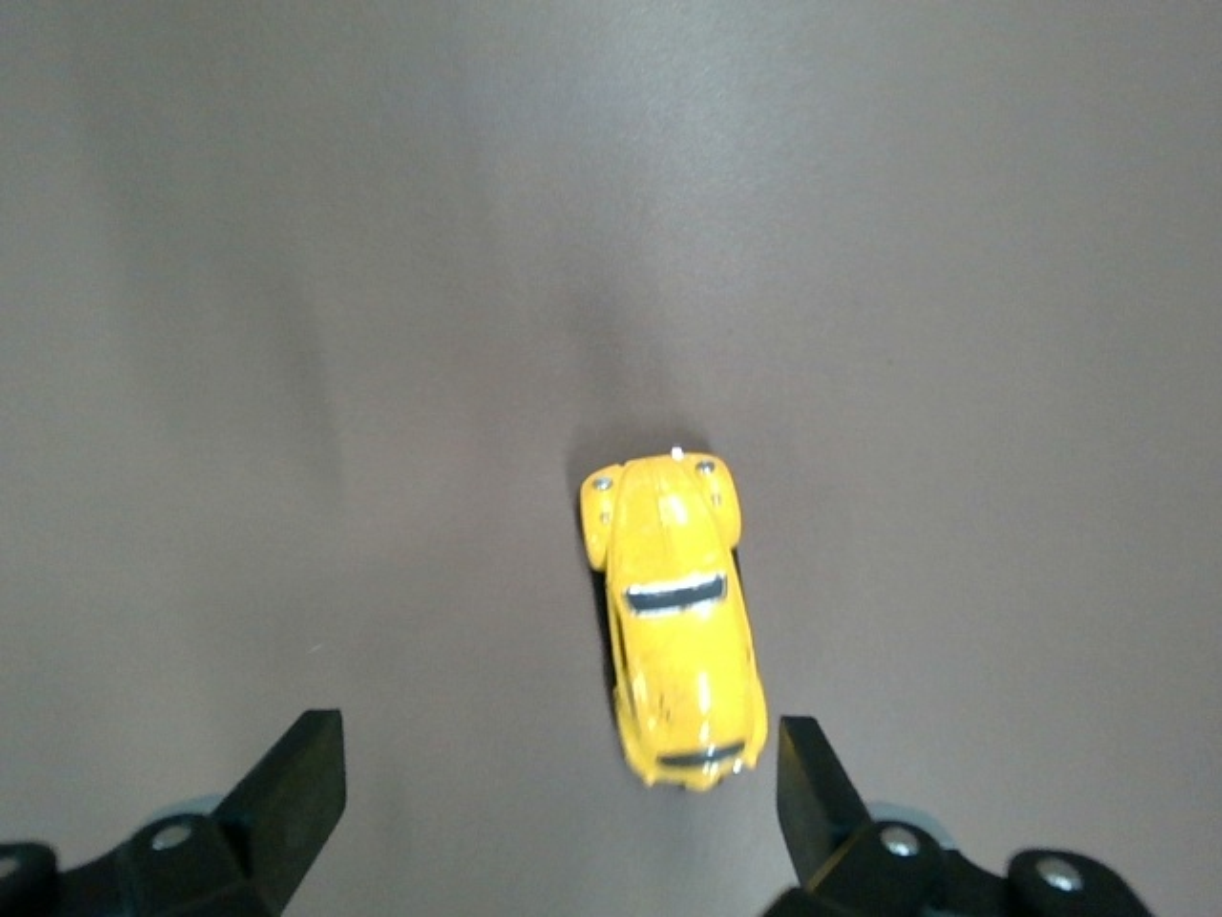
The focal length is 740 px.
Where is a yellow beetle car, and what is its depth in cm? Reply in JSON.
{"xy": [659, 514], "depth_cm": 20.9}
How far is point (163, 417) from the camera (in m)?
0.232
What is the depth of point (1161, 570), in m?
0.246
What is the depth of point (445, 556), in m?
0.238
